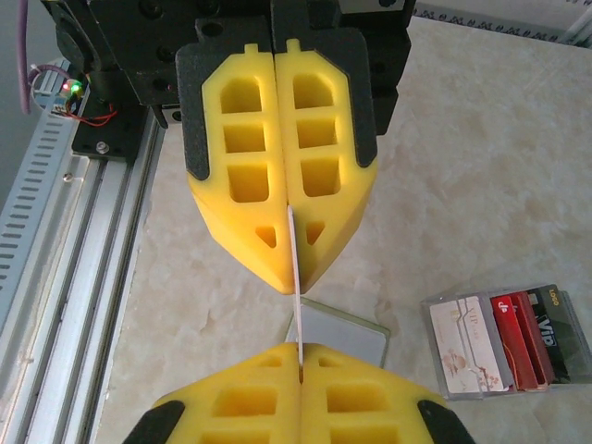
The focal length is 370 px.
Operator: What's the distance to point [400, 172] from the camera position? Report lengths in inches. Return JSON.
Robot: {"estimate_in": 19.0}
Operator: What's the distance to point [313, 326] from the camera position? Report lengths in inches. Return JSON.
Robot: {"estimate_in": 14.7}
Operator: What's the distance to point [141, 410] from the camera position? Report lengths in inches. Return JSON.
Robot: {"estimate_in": 13.1}
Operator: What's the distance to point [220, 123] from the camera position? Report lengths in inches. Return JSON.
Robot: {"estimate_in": 3.8}
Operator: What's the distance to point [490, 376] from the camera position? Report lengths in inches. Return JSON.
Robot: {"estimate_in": 13.7}
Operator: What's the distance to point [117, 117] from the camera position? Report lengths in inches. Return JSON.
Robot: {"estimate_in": 17.0}
